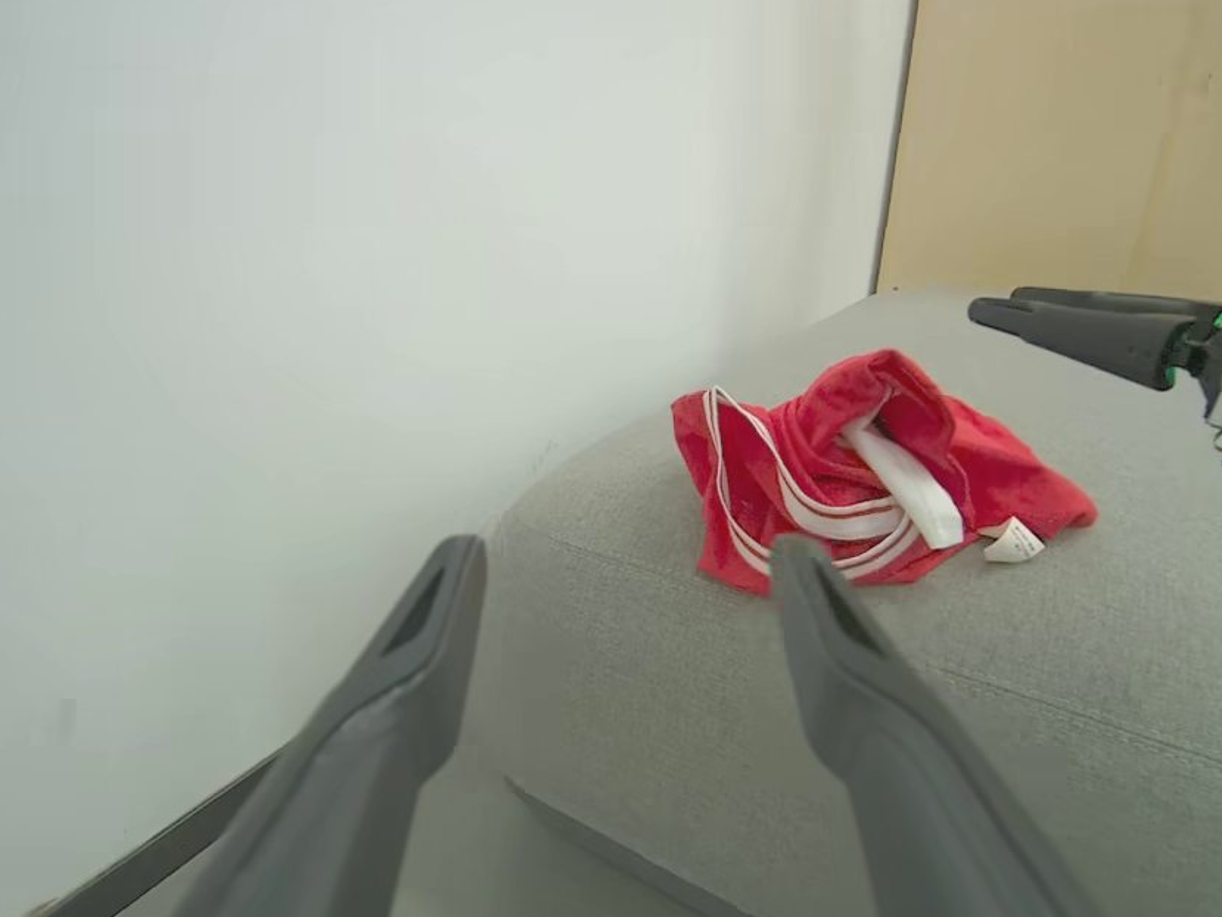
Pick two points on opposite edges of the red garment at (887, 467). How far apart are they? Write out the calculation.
Actual size ~ 19.7 cm
Edges: (703, 509), (1016, 439)
Apparent size = sqrt((1016 - 703)**2 + (509 - 439)**2) = 321 px
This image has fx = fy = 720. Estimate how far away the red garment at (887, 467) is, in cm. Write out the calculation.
Distance from the camera = focal length * actual size / apparent size = 720 * 19.7 / 321 = 44.2 cm
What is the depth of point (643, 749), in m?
0.478
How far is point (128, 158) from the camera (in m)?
0.490
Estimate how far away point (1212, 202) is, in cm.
145.4
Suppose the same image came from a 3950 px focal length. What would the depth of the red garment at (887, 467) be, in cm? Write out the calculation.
Distance from the camera = focal length * actual size / apparent size = 3950 * 19.7 / 321 = 242.4 cm
